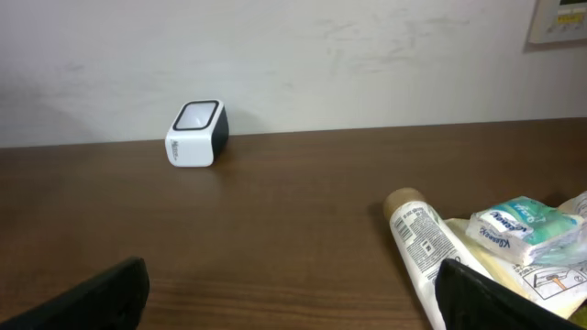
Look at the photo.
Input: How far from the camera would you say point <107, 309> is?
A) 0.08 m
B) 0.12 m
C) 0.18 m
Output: A
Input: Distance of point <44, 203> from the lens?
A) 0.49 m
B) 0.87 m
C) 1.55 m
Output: A
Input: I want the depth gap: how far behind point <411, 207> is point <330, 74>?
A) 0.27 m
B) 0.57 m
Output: A
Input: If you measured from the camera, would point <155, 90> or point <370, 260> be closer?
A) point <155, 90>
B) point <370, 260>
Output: B
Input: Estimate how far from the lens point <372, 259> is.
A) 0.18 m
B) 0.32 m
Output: B
